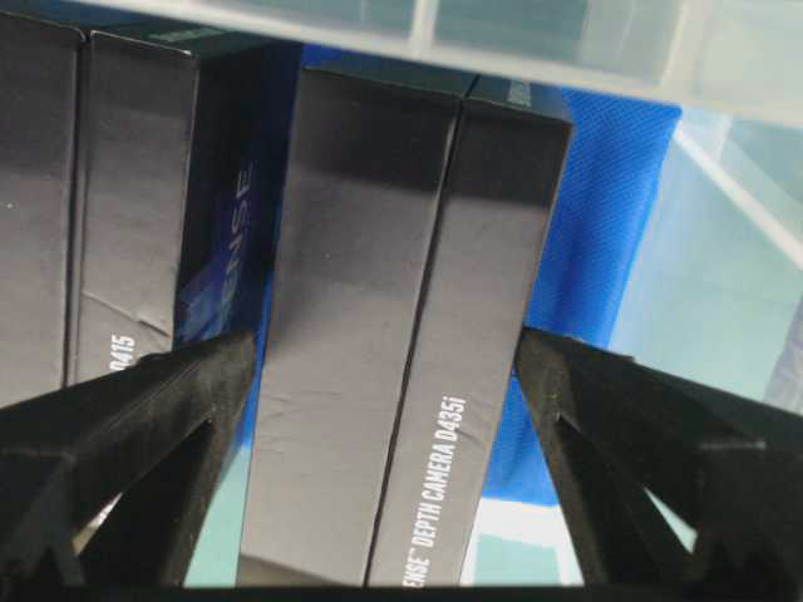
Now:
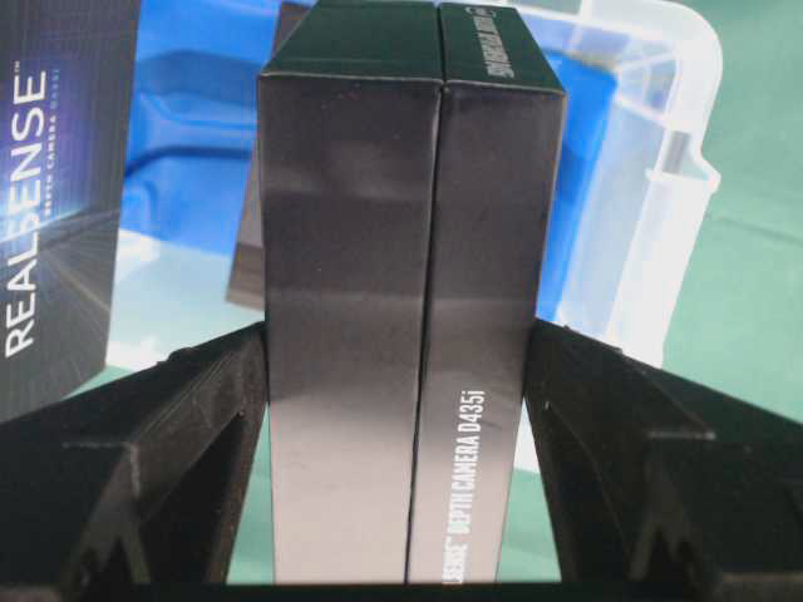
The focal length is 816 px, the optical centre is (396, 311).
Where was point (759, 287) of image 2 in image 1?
out of view
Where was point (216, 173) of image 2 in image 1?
out of view
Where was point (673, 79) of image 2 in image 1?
out of view
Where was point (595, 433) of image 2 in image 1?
on the gripper
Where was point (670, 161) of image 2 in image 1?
out of view
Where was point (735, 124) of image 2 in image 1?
out of view
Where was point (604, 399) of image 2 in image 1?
on the gripper
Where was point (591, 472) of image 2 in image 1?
on the gripper
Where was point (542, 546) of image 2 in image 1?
out of view
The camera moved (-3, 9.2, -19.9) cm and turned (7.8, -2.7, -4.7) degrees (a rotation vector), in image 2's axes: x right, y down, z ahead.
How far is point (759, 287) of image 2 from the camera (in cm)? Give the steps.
In image 1: out of view, so can't triangulate
Depth ≈ 46.1 cm
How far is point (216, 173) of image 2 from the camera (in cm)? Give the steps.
In image 1: out of view, so can't triangulate
Depth ≈ 45.5 cm
